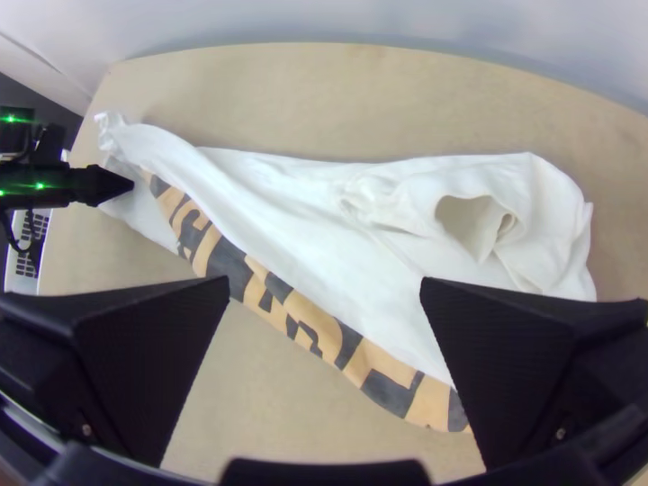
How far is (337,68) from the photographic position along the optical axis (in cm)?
29.2

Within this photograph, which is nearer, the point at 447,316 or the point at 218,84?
the point at 447,316

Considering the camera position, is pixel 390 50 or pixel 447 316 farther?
pixel 390 50

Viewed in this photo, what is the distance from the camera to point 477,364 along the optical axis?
7.1cm

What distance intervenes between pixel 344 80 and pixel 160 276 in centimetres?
30.6

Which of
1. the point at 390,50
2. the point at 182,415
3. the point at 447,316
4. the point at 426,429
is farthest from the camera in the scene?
the point at 182,415

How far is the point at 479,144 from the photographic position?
0.783ft

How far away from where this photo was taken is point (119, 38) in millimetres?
387

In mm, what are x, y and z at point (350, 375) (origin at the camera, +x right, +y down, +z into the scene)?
(22, 114, 247)

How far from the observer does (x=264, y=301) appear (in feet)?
0.908

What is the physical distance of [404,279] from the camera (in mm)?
216

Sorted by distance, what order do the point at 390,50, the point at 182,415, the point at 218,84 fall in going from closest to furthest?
the point at 390,50 → the point at 182,415 → the point at 218,84

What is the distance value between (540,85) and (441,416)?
31.9 cm

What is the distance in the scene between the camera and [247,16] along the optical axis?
0.317 metres

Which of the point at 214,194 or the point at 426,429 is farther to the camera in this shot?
the point at 214,194

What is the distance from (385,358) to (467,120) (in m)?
0.220

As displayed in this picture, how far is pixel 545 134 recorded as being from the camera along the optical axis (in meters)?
0.217

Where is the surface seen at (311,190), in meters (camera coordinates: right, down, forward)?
(-0.010, -0.042, 0.243)

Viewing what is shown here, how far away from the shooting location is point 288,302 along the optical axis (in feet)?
0.864

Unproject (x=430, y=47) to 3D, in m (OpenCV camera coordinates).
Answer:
(0.127, -0.227, 0.295)

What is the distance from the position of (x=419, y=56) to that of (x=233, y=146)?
0.734 feet

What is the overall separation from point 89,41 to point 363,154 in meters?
0.629

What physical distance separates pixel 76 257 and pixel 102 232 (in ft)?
0.343
